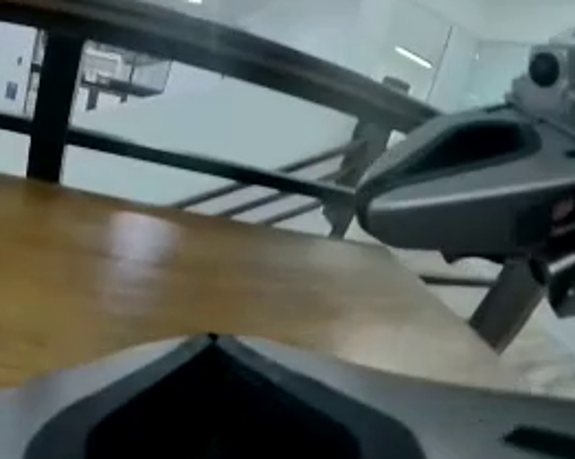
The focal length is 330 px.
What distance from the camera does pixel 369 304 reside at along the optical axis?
1.432 ft

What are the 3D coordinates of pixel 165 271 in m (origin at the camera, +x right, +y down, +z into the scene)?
(-0.125, 0.046, 0.332)

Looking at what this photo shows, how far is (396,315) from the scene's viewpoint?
43.4cm

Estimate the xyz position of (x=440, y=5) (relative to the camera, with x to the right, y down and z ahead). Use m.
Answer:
(1.719, -2.228, 2.991)

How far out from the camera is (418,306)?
1.571 ft

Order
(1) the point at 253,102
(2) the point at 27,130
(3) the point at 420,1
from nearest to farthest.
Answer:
1. (2) the point at 27,130
2. (1) the point at 253,102
3. (3) the point at 420,1

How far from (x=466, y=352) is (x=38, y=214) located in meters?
0.548

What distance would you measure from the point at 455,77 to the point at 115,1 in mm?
4152

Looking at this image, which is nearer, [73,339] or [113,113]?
[73,339]

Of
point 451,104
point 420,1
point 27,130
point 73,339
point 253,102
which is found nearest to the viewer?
point 73,339

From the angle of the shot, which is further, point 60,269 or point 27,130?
point 27,130

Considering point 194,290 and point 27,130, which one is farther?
point 27,130

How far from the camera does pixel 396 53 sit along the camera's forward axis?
334.0 centimetres

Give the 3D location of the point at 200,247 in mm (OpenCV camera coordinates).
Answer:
(-105, 23, 402)

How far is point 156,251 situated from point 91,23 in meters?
0.341

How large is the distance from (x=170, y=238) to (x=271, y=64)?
308 mm

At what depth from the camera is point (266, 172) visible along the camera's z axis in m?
0.602

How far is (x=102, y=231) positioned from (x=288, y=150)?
1.916 m

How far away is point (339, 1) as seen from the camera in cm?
301.2

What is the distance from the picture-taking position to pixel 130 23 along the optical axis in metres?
0.372

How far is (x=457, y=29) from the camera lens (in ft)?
10.832

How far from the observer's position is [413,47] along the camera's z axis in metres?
3.324

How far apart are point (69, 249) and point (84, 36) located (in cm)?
31.9
